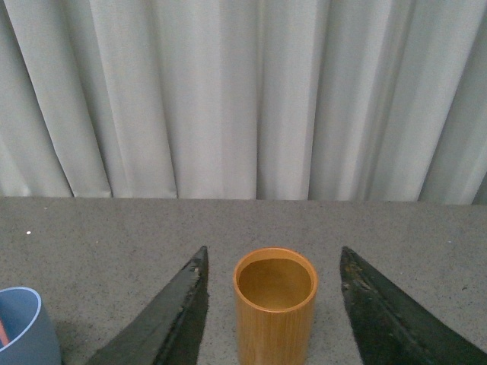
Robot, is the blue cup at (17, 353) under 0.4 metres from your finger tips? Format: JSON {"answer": true}
